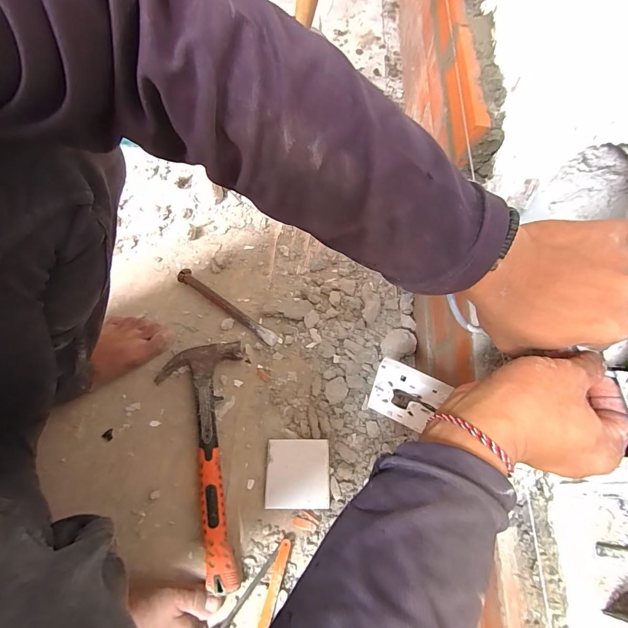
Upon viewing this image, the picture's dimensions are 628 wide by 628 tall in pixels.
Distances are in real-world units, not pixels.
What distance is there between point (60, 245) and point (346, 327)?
0.410 metres

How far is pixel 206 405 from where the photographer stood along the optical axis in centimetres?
49.6

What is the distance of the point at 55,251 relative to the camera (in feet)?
0.879

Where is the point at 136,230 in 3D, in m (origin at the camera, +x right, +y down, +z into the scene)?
(-0.335, -0.158, 0.660)

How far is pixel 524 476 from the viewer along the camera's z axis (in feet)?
0.987

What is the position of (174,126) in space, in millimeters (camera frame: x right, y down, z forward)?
(-72, -97, 181)

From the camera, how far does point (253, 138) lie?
0.182 meters

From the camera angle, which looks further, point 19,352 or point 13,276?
point 19,352

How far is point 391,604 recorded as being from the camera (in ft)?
0.506

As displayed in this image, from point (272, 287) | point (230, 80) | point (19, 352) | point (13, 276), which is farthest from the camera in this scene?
point (272, 287)

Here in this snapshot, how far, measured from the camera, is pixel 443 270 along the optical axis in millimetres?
216

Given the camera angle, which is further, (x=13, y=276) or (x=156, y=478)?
(x=156, y=478)

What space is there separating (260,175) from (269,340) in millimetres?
382

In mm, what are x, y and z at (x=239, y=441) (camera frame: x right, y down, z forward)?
(-107, 182, 499)

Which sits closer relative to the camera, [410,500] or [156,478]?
[410,500]

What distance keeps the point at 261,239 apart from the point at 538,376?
0.544 meters

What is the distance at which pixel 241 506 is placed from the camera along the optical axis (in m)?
0.461

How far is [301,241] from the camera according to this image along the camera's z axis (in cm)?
66.5

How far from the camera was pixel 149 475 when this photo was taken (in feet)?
1.552

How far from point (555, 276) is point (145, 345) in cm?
52.4

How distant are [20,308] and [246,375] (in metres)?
0.311

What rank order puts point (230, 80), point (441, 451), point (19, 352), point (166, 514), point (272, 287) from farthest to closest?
point (272, 287), point (166, 514), point (19, 352), point (441, 451), point (230, 80)

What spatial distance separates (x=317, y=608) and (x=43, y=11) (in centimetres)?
27.7
